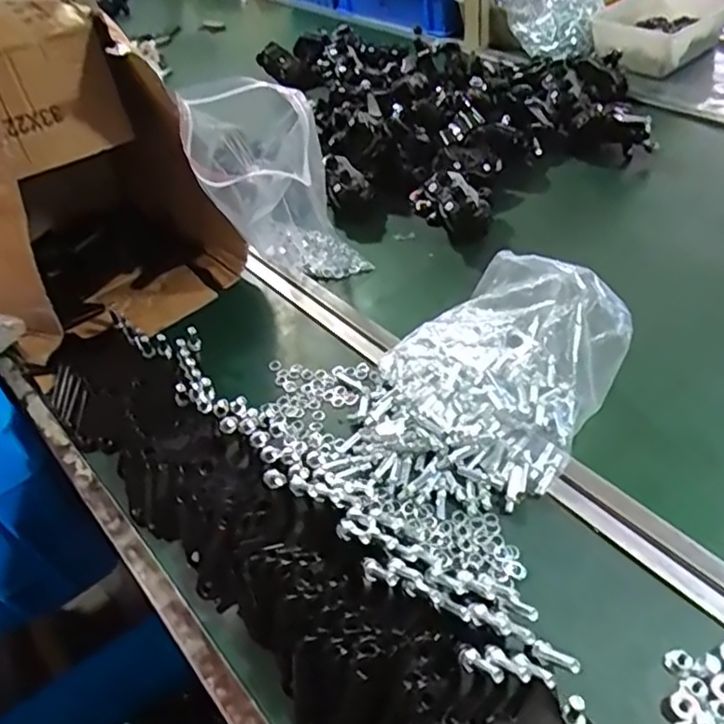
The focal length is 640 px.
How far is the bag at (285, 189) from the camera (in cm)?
68.4
